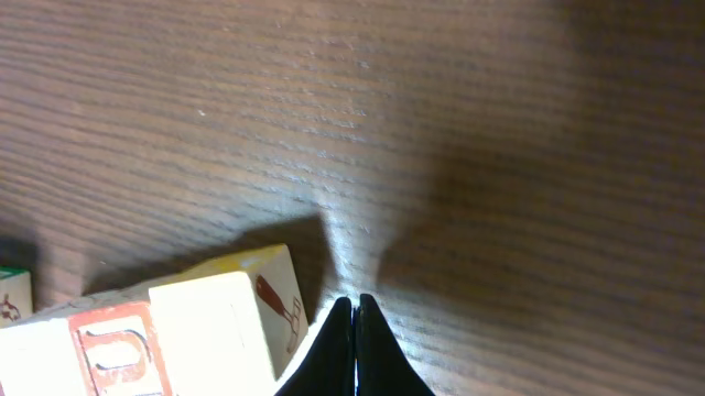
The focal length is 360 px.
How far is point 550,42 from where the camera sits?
0.096 m

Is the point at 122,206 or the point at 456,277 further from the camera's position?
the point at 122,206

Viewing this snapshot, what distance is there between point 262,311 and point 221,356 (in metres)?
0.016

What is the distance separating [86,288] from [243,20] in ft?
0.384

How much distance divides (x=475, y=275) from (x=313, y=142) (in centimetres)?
6.4

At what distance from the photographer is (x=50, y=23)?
0.128 meters

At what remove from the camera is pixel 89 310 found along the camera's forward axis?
10.1cm

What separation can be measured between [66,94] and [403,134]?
0.123 meters

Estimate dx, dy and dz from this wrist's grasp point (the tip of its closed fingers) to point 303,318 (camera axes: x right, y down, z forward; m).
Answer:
(-0.015, 0.004, 0.020)

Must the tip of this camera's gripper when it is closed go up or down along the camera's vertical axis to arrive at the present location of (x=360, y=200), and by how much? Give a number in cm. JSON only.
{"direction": "up", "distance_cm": 3.3}

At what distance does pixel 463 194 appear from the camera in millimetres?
105

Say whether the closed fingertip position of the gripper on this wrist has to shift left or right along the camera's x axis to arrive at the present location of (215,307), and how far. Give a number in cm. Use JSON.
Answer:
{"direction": "left", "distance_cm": 3.4}

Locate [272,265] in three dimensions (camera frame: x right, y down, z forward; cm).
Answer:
(-2.2, 2.0, 10.3)

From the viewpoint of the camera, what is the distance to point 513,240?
103 mm

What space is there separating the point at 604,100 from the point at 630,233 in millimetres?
37

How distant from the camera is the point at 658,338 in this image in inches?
3.86

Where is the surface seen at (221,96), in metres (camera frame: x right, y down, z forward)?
(-0.042, -0.033, 0.117)

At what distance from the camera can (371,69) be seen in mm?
106

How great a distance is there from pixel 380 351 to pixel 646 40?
0.334 feet

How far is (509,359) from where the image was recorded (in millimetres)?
107

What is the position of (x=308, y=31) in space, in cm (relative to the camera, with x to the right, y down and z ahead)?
(-1.2, -5.1, 10.9)

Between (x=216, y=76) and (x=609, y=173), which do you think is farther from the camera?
(x=216, y=76)

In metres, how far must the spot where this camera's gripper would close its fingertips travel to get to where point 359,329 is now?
0.022

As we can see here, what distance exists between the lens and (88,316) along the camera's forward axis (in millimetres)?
100

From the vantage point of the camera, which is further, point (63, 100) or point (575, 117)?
point (63, 100)
